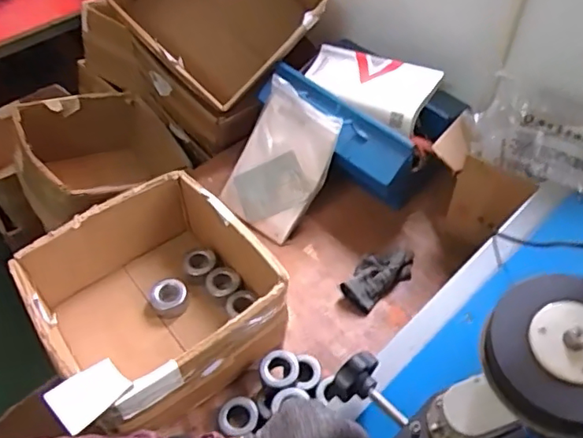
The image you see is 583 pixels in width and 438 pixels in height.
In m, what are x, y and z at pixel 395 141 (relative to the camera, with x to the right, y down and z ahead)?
(0.188, -0.141, 1.001)

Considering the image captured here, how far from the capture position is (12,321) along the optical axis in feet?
6.113

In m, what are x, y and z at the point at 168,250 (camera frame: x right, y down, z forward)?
(-0.233, 0.061, 1.048)

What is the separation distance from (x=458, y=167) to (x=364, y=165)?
6.62 inches

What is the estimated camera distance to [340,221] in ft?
3.662

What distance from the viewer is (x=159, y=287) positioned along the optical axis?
97.3 centimetres

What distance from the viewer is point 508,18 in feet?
3.116

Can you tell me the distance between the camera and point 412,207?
44.67 inches

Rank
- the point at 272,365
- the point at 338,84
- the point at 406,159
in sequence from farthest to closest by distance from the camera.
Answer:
the point at 338,84
the point at 406,159
the point at 272,365

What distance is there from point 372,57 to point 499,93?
0.994 feet

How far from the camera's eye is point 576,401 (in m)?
0.440

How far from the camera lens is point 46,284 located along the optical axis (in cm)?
92.1

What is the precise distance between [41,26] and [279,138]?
873 millimetres

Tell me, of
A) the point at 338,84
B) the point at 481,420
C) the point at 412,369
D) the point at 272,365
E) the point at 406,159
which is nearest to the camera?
the point at 481,420

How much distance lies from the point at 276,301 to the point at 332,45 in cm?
61.0

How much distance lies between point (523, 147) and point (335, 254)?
39.1 centimetres

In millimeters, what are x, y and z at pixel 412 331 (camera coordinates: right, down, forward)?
(161, 149, 732)

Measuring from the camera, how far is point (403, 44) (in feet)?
3.726

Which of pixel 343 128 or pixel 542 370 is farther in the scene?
pixel 343 128

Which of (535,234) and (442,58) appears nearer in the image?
(535,234)

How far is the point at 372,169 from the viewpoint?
1020 mm

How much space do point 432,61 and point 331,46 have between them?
0.217 meters
